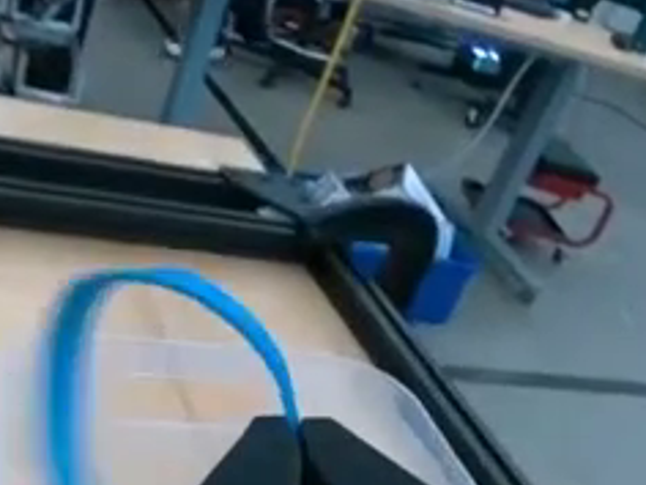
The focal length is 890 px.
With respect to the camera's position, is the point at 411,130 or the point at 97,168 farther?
the point at 411,130

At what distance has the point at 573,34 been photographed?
2672 mm

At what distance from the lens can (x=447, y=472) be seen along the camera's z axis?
1.305 ft

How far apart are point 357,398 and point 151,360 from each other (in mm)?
102

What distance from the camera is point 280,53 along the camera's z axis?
3.74 metres

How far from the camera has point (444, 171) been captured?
3.27 meters

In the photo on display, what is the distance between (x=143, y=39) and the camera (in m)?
3.49

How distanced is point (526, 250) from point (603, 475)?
1214mm

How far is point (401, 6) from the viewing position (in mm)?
2173

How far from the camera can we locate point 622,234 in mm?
3728

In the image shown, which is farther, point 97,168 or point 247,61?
point 247,61

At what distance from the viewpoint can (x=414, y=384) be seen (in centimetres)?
44.2

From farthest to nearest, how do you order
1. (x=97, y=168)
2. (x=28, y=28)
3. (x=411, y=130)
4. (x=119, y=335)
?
(x=411, y=130) > (x=28, y=28) > (x=97, y=168) > (x=119, y=335)

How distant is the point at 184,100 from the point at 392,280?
190.2 cm

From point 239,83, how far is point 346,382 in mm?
3154

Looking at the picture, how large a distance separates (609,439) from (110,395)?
6.748 feet

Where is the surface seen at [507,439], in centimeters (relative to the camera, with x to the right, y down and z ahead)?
(41.5, 45.4, 206.7)

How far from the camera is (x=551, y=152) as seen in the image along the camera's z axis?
125.58 inches

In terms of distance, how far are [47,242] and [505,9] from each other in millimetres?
2350

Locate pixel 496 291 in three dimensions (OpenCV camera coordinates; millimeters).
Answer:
(518, 155, 2788)

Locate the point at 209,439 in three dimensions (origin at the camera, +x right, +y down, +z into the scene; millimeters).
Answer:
(-47, 81, 357)

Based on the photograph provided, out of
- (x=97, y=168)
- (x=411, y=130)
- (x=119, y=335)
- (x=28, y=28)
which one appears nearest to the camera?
(x=119, y=335)
